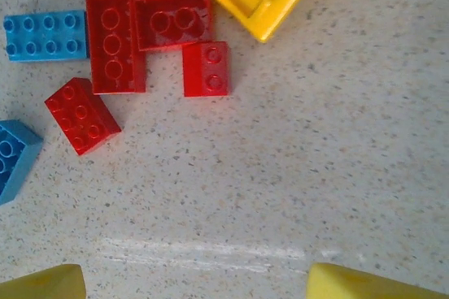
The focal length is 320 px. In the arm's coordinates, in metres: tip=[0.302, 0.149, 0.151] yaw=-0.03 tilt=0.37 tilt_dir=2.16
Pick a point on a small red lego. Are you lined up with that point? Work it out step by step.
Small red lego: pixel (79, 111)
Where the gripper would land: (236, 178)
Error right in the image ≈ -0.109 m
Error up in the image ≈ 0.050 m
Image right, in the arm's axes = (cos(yaw), sin(yaw)) = (cos(-0.03), sin(-0.03)) = (1.000, -0.030)
Image up, in the arm's axes = (-sin(yaw), cos(yaw)) = (0.030, 1.000)
Move = error right · image right + error up · image up = -0.109 · (1.000, -0.030) + 0.050 · (0.030, 1.000) = (-0.107, 0.053) m
Goal = tip + move = (0.302, 0.149) + (-0.107, 0.053) = (0.195, 0.202) m
Distance to move = √((-0.107)² + 0.053²) = 0.119 m
Lined up (within 0.02 m)? 0.119 ≥ 0.02, so no
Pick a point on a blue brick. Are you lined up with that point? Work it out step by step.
Blue brick: pixel (10, 152)
Where the gripper would land: (236, 178)
Error right in the image ≈ -0.176 m
Error up in the image ≈ 0.019 m
Image right, in the arm's axes = (cos(yaw), sin(yaw)) = (cos(-0.03), sin(-0.03)) = (1.000, -0.030)
Image up, in the arm's axes = (-sin(yaw), cos(yaw)) = (0.030, 1.000)
Move = error right · image right + error up · image up = -0.176 · (1.000, -0.030) + 0.019 · (0.030, 1.000) = (-0.175, 0.024) m
Goal = tip + move = (0.302, 0.149) + (-0.175, 0.024) = (0.127, 0.173) m
Distance to move = √((-0.175)² + 0.024²) = 0.177 m
Lined up (within 0.02 m)? 0.177 ≥ 0.02, so no
